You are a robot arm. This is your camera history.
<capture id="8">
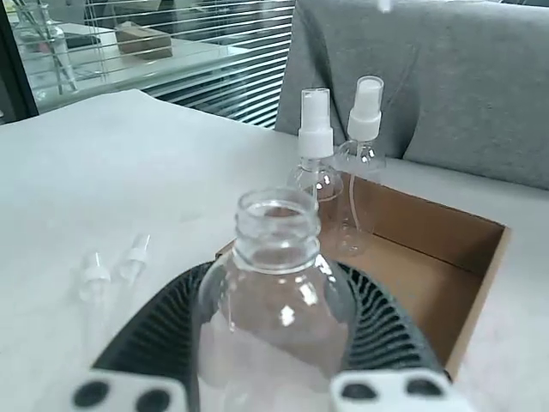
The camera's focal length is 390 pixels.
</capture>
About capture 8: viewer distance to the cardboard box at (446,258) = 13 inches
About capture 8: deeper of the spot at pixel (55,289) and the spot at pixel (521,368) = The spot at pixel (55,289)
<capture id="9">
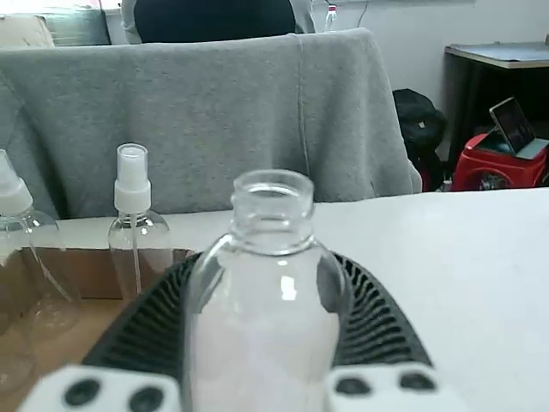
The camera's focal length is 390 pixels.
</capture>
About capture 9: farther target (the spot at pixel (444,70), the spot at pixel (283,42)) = The spot at pixel (444,70)
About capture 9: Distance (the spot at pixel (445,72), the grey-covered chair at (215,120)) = 64 inches
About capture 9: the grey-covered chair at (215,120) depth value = 17 inches
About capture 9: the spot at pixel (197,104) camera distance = 17 inches
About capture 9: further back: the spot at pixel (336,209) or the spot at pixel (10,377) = The spot at pixel (336,209)
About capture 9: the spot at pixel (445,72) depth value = 69 inches
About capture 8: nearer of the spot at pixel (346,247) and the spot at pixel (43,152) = The spot at pixel (346,247)
